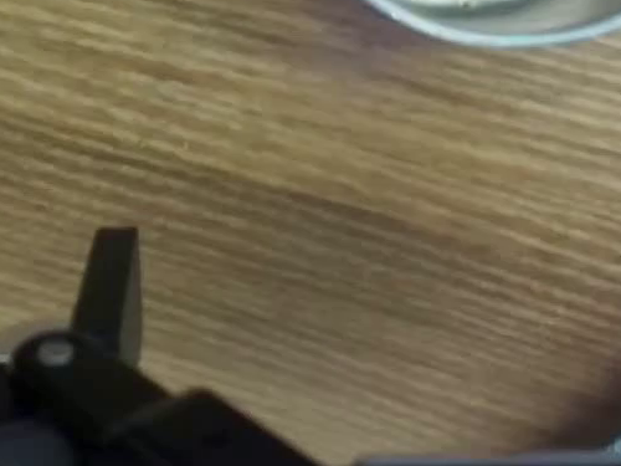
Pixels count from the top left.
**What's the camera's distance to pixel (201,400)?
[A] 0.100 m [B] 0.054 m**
[A]

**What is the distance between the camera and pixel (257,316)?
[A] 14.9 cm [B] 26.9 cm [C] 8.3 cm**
[B]

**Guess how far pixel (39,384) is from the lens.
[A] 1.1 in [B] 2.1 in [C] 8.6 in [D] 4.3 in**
[D]

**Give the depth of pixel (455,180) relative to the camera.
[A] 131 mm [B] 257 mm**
[B]

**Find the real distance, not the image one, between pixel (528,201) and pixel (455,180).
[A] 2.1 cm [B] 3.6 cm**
[A]

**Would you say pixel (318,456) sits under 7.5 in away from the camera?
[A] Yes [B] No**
[B]

